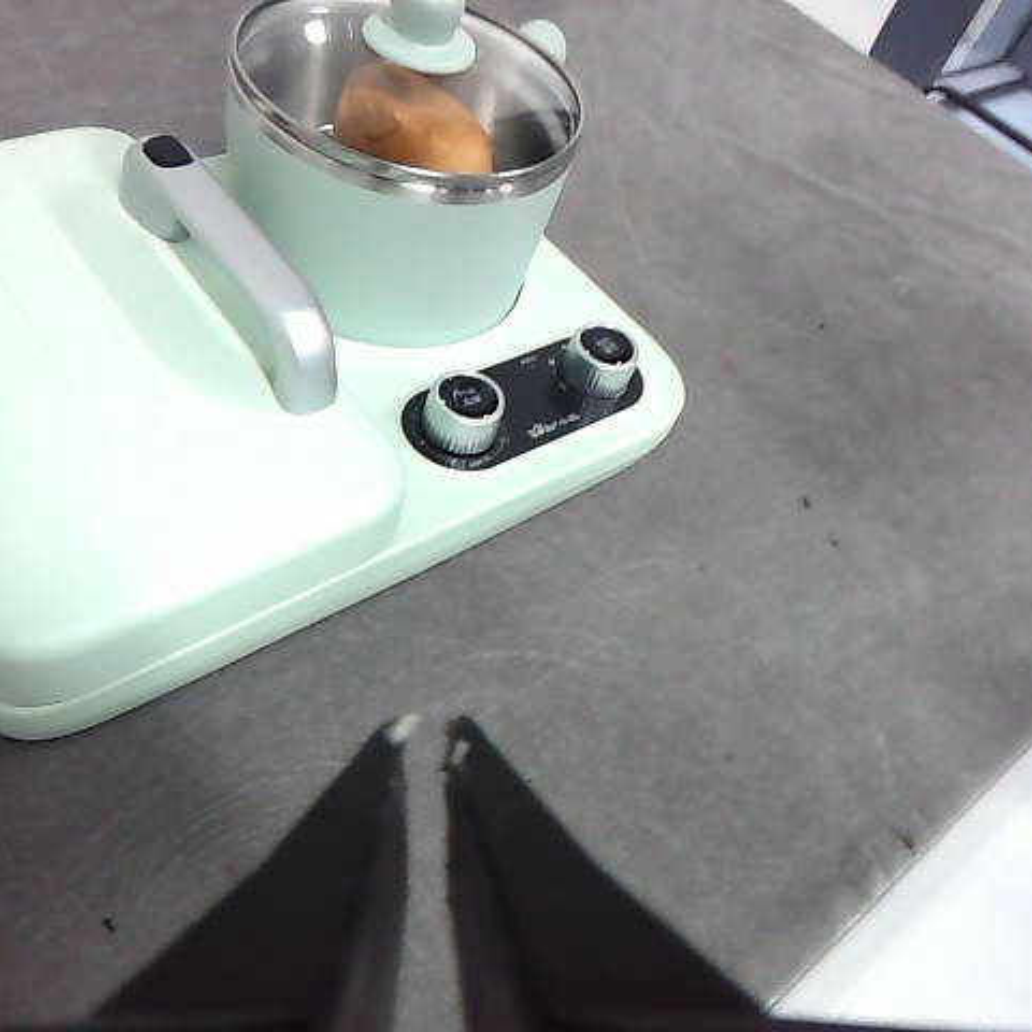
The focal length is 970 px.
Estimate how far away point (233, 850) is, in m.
0.355
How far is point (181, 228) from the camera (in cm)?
40.7
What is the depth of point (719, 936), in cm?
37.4
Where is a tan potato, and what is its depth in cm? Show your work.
Position in the image: (403, 119)
Edge pixels: (343, 97), (492, 146)
Span in pixels = √((492 - 343)² + (146 - 97)²) = 157 px
Actual span ≈ 7.0 cm
Distance = focal length · actual span / span in pixels = 970 · 7.0 / 157 = 43.2 cm
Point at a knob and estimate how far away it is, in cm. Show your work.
Position in the image: (465, 403)
Edge pixels: (463, 373), (463, 454)
Span in pixels = 454 - 373 = 81 px
Actual span ≈ 3.6 cm
Distance = focal length · actual span / span in pixels = 970 · 3.6 / 81 = 43.1 cm
